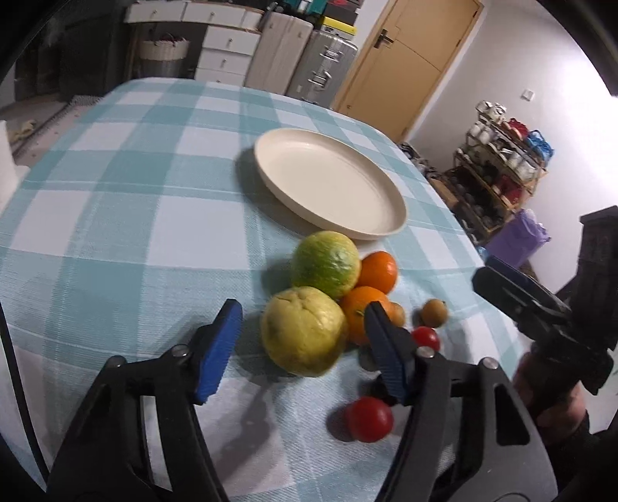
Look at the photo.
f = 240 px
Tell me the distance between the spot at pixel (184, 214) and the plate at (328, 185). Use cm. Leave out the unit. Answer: 19
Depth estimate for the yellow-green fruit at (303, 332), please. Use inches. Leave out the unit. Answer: 5
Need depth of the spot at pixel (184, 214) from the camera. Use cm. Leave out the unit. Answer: 20
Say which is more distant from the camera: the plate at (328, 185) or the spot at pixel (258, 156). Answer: plate at (328, 185)
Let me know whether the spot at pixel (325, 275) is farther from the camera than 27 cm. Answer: nope
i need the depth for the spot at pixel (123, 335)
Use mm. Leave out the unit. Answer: 117
